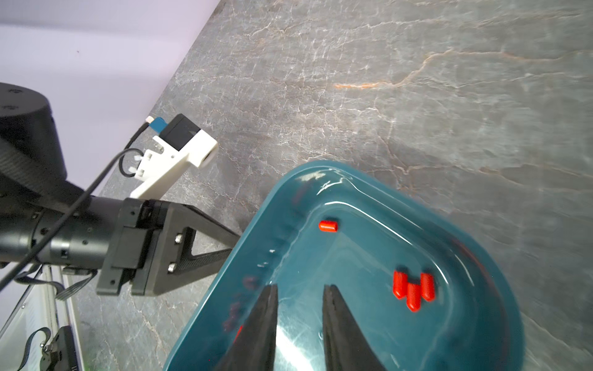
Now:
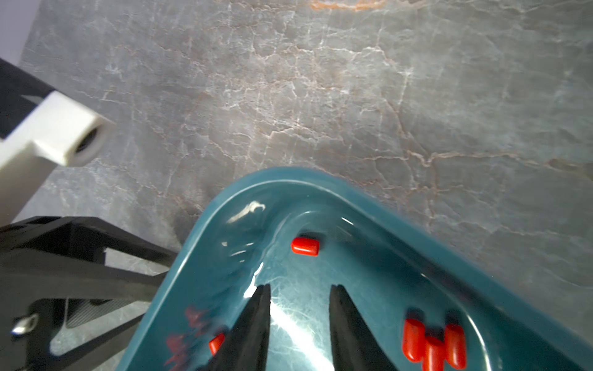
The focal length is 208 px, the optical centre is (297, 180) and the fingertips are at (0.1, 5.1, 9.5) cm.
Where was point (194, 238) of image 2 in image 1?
[261, 209]
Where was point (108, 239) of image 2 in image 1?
[204, 218]
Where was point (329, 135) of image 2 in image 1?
[345, 158]
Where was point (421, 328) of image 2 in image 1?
[404, 277]
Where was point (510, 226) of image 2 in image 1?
[460, 208]
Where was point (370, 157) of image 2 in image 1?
[370, 170]
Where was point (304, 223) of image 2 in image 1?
[327, 211]
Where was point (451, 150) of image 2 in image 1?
[420, 164]
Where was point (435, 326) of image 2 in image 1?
[415, 276]
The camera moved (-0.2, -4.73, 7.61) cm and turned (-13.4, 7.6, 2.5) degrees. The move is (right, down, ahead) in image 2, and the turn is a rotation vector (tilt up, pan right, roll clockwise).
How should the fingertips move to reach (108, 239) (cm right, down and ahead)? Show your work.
In image 1: (204, 218)
Lens distortion: small
Corrected for the turn = (204, 218) rotated by (13.4, -7.6, -2.5) degrees = (171, 175)
Shift in y = 175 - 239 = -64 px
Pixels from centre = 175 - 180 = -5 px
Depth = (focal length * move down - pixels from centre * move ahead) / shift = (208 * (-4.73) - (-5) * 7.61) / (-64) = (-983.84 - (-38.05)) / (-64) = -945.79 / (-64) = 14.8 cm
Right of the camera ≈ -13.5 cm
Down from the camera ≈ 3.9 cm
Offset = (right, down, depth) - fingertips = (-13.5, 3.9, 14.8) - (0.1, 5.1, 9.5) = (-13.6, -1.2, 5.3) cm
Between the fingers? no
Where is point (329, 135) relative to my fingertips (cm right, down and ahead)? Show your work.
In image 1: (345, 158)
Lens distortion: small
Corrected for the turn = (345, 158) rotated by (13.4, -7.6, -2.5) degrees = (316, 106)
Shift in y = 106 - 135 = -29 px
Pixels from centre = 106 - 180 = -74 px
Depth = (focal length * move down - pixels from centre * move ahead) / shift = (208 * (-4.73) - (-74) * 7.61) / (-29) = (-983.84 - (-563.14)) / (-29) = -420.7 / (-29) = 14.5 cm
Right of the camera ≈ 2.2 cm
Down from the camera ≈ -2.9 cm
Offset = (right, down, depth) - fingertips = (2.2, -2.9, 14.5) - (0.1, 5.1, 9.5) = (2.1, -8.0, 5.0) cm
Between the fingers? no
